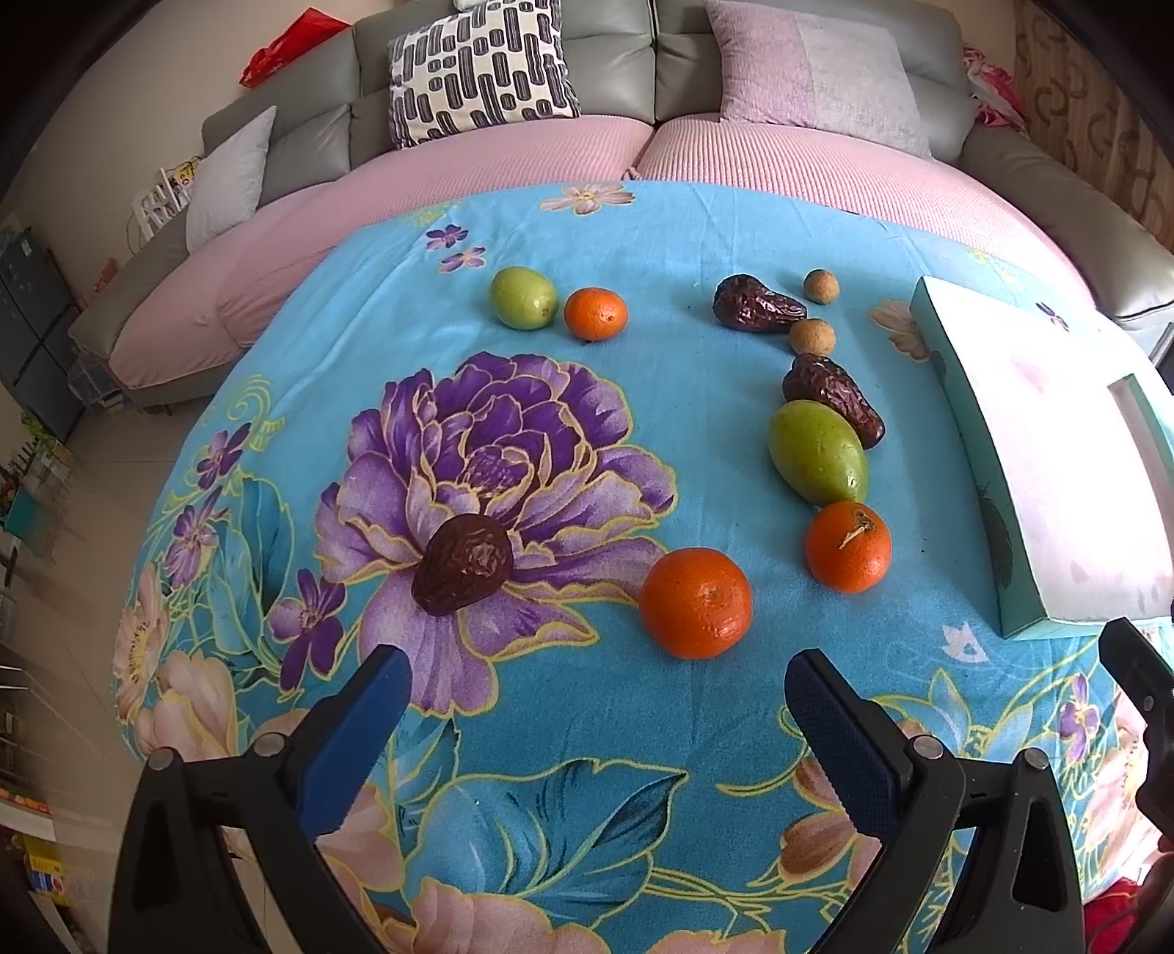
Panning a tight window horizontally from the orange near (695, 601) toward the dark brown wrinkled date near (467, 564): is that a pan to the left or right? left
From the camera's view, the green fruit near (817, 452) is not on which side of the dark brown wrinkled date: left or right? left
